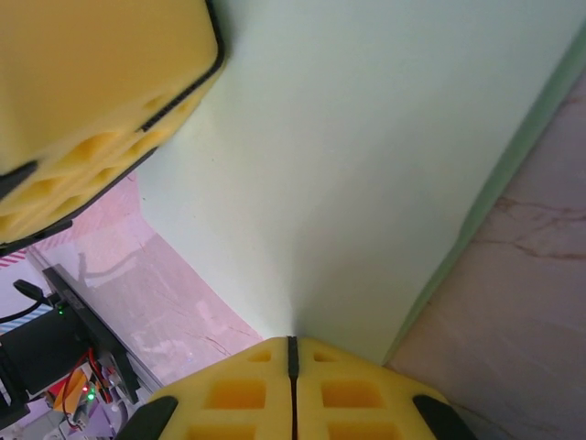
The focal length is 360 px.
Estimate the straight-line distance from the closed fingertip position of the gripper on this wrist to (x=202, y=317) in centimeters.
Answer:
5.5

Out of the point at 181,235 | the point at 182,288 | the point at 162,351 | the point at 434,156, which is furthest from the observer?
the point at 162,351

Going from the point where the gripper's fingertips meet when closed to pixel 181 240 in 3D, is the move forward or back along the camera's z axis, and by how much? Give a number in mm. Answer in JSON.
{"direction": "forward", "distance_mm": 27}

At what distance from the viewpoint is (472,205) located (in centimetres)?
4.8

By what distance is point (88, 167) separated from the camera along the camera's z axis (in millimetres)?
68

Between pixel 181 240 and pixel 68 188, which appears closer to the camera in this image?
pixel 68 188

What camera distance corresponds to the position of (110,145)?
2.57 inches

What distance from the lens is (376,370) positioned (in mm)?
71

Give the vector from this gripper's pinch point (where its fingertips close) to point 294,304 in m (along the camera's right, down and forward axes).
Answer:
(0.000, -0.015, -0.005)

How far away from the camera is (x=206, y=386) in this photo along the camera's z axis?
0.218 feet

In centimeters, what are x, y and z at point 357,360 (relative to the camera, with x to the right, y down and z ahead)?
(1.4, 2.9, 7.5)

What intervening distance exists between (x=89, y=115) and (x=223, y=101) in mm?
31

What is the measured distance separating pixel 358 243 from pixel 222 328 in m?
0.08

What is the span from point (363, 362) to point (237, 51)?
0.07 m

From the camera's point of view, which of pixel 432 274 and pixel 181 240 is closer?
pixel 432 274

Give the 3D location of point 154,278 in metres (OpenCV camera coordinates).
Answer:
(-0.059, 0.025, 0.157)

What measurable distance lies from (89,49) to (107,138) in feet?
0.06

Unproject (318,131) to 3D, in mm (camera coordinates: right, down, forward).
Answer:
(5, -15, 61)

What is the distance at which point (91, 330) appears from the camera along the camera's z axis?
0.31 m

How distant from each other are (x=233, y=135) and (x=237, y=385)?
0.168 ft

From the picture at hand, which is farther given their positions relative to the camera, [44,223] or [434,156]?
[44,223]

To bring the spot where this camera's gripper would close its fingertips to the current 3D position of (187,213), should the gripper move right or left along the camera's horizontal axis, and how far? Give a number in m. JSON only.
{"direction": "left", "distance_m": 0.032}

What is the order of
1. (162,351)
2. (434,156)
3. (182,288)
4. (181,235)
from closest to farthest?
1. (434,156)
2. (181,235)
3. (182,288)
4. (162,351)

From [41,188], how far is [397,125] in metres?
0.06

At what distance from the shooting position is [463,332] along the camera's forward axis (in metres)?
0.06

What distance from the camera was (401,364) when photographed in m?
0.07

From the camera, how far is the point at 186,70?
0.06 meters
